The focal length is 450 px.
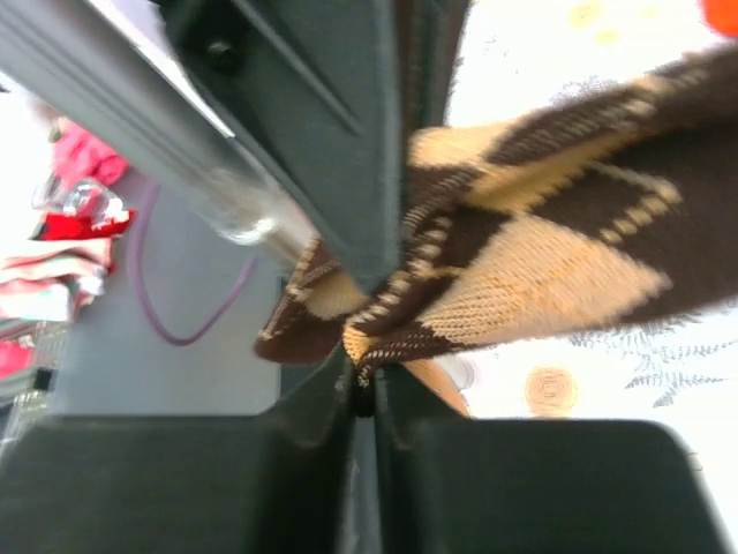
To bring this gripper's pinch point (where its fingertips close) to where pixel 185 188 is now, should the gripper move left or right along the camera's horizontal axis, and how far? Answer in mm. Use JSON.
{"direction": "left", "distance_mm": 46}

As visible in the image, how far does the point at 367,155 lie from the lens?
0.320ft

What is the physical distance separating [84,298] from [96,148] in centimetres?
24.3

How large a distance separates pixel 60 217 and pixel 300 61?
66.6 centimetres

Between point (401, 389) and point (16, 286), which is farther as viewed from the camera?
point (16, 286)

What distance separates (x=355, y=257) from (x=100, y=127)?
0.062 meters

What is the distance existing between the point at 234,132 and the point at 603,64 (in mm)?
412

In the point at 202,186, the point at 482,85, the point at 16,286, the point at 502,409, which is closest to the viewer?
the point at 202,186

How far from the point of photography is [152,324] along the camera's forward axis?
1.815 feet

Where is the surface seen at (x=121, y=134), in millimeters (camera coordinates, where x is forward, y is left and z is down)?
(99, 55, -32)

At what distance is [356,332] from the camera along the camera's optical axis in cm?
11.2

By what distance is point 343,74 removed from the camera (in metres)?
0.098

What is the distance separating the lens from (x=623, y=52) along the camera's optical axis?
398mm

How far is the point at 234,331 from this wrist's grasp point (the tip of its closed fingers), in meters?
0.366

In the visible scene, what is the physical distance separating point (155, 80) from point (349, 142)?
45 mm

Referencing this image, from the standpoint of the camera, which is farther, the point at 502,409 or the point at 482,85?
the point at 482,85

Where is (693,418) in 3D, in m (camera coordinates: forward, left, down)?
(0.274, -0.199, 0.083)

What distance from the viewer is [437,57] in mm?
106

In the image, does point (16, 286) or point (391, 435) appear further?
point (16, 286)

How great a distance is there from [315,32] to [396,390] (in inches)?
3.18

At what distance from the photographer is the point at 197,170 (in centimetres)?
11.2

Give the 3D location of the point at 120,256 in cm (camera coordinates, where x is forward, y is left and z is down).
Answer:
(64.3, 35.6, -3.6)

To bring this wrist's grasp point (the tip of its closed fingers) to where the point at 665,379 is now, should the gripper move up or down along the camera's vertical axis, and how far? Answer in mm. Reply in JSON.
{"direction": "down", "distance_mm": 43}

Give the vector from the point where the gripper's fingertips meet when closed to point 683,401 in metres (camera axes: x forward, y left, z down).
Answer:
(0.131, -0.198, 0.055)

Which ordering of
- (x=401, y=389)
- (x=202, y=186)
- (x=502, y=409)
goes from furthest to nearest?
(x=502, y=409) > (x=202, y=186) > (x=401, y=389)

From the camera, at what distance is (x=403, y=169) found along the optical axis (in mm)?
94

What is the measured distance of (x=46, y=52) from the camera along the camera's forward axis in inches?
3.26
